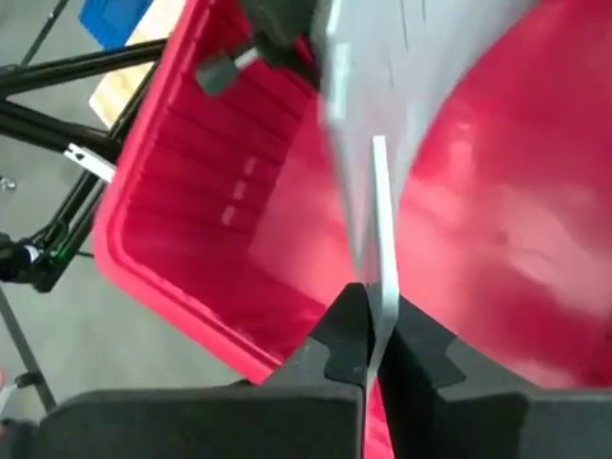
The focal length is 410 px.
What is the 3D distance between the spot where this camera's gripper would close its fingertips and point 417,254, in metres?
0.255

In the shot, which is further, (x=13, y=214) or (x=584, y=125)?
(x=13, y=214)

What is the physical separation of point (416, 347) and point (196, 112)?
1.071 ft

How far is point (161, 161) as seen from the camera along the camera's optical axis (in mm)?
346

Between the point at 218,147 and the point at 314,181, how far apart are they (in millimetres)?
98

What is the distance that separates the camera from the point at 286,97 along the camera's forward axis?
0.411 metres

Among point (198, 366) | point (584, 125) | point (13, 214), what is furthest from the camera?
point (13, 214)

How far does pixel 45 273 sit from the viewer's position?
26.75 inches

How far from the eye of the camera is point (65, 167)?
1.958 meters

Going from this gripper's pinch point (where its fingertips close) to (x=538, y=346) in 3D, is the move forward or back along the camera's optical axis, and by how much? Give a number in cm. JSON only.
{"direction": "forward", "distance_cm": 19.4}

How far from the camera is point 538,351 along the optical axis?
301 millimetres

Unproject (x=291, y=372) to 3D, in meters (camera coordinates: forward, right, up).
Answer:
(0.062, -0.002, -0.021)

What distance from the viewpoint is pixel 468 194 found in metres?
0.340

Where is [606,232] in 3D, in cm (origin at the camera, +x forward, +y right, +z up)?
(29.3, 22.5, -0.2)

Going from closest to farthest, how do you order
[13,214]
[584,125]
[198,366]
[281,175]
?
[584,125]
[281,175]
[198,366]
[13,214]

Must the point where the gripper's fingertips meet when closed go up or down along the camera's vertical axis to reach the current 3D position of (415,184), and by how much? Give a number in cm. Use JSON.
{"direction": "up", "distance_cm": 5.9}

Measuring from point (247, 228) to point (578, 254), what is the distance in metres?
0.298

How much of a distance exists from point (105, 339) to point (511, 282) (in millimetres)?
1696

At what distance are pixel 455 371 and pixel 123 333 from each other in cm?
176.4

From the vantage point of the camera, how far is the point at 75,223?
72.0 cm

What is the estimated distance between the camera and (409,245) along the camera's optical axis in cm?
35.4

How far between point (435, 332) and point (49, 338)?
2.126 meters

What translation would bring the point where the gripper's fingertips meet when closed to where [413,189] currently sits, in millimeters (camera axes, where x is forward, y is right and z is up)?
(251, 78, 54)

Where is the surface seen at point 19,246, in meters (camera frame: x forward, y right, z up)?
(0.657, -0.440, -0.027)

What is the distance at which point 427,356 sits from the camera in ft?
0.215

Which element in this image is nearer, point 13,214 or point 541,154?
point 541,154

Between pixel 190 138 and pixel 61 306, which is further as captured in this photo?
pixel 61 306
